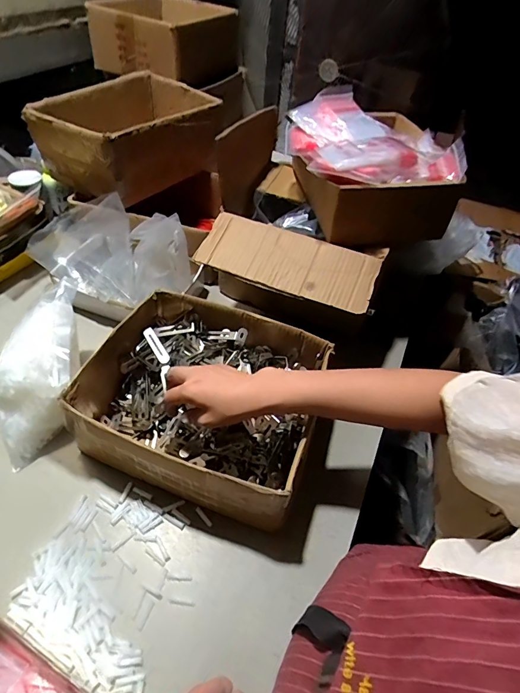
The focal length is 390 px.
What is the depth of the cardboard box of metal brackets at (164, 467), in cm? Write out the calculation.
Edge pixels: (72, 380), (305, 458)
Actual size ≈ 36.6 cm
Size in pixels = √((305 − 72)² + (458 − 380)²) = 246 px
Depth = focal length × actual size / size in pixels = 390 × 36.6 / 246 = 58.0 cm
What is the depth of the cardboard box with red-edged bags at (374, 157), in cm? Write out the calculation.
Edge pixels: (292, 166), (467, 166)
Actual size ≈ 31.2 cm
Size in pixels = 467 − 292 = 175 px
Depth = focal length × actual size / size in pixels = 390 × 31.2 / 175 = 69.5 cm
